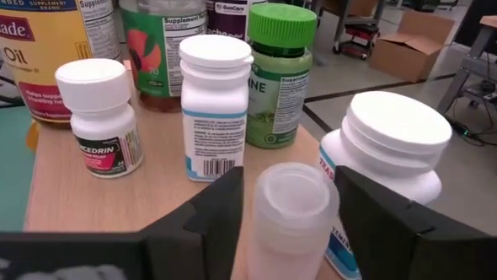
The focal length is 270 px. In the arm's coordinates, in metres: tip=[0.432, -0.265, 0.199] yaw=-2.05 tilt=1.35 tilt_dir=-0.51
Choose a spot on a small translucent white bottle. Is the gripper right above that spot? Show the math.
Small translucent white bottle: at (291, 221)
Going straight down, the gripper lands at: (270, 260)
Offset right in the image ~ -0.001 m
Offset up in the image ~ -0.023 m (measured in the arm's xy plane; from this camera angle, the point appears above the landing spot)
Image right, in the arm's axes = (cos(yaw), sin(yaw)) = (cos(-2.05), sin(-2.05)) = (-0.461, -0.887)
Image up, in the arm's axes = (-sin(yaw), cos(yaw)) = (0.887, -0.461)
Move = offset right * image right + offset up * image up = -0.001 * (-0.461, -0.887) + (-0.023) * (0.887, -0.461) = (-0.020, 0.011) m
Goal = tip + move = (0.432, -0.265) + (-0.020, 0.011) = (0.412, -0.254) m
Distance to move = sqrt((-0.020)**2 + 0.011**2) = 0.023 m
Lined up (within 0.02 m)? 0.023 >= 0.02, so no
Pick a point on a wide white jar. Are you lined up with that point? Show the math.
Wide white jar: at (387, 170)
Going straight down, the gripper lands at: (270, 260)
Offset right in the image ~ 0.036 m
Offset up in the image ~ -0.004 m
Image right, in the arm's axes = (cos(yaw), sin(yaw)) = (cos(-2.05), sin(-2.05)) = (-0.461, -0.887)
Image up, in the arm's axes = (-sin(yaw), cos(yaw)) = (0.887, -0.461)
Move = offset right * image right + offset up * image up = 0.036 * (-0.461, -0.887) + (-0.004) * (0.887, -0.461) = (-0.020, -0.030) m
Goal = tip + move = (0.432, -0.265) + (-0.020, -0.030) = (0.412, -0.295) m
Distance to move = sqrt((-0.020)**2 + (-0.030)**2) = 0.036 m
Lined up (within 0.02 m)? 0.036 >= 0.02, so no
